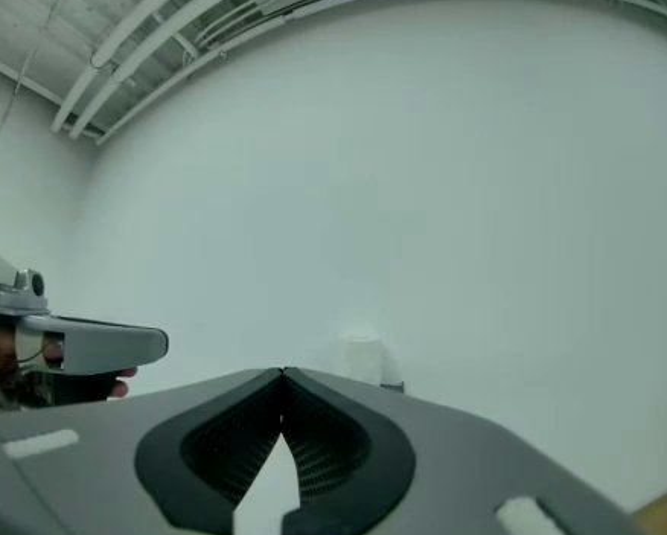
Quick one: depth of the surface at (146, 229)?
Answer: About 77.7 cm
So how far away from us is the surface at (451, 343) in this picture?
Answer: About 44.5 cm
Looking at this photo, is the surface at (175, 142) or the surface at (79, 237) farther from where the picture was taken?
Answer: The surface at (79, 237)
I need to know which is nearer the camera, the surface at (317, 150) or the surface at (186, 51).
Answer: The surface at (317, 150)
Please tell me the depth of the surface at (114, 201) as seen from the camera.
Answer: About 95.1 cm
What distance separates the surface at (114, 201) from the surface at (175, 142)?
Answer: About 59.7 cm
